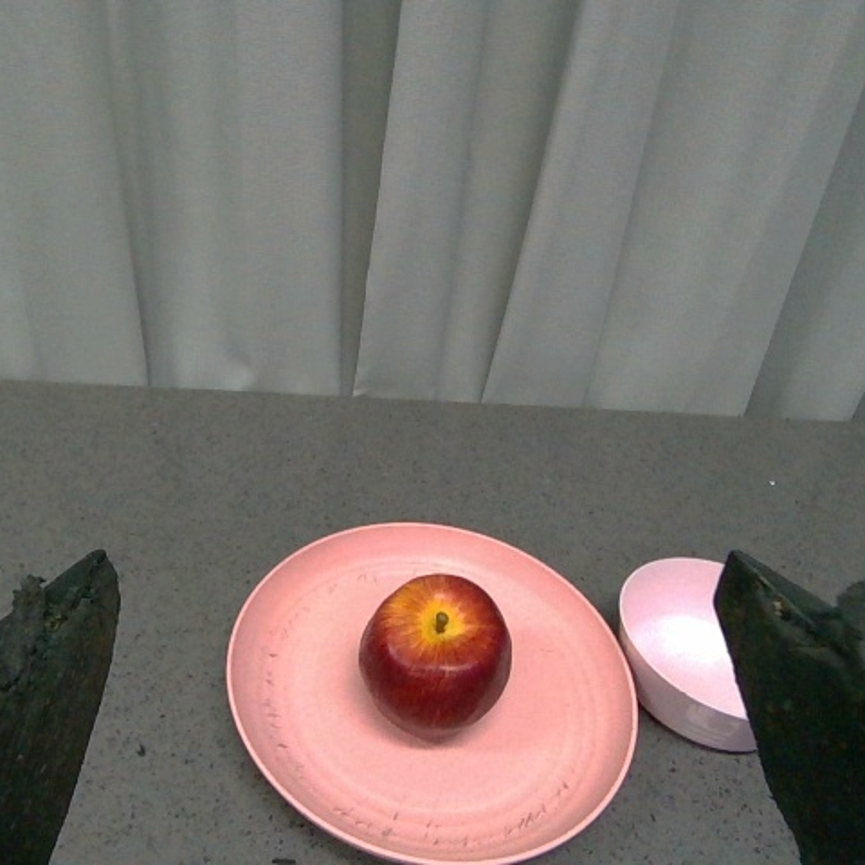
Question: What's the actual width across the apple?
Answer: Approx. 7.7 cm.

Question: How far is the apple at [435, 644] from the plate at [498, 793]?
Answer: Approx. 8.7 cm.

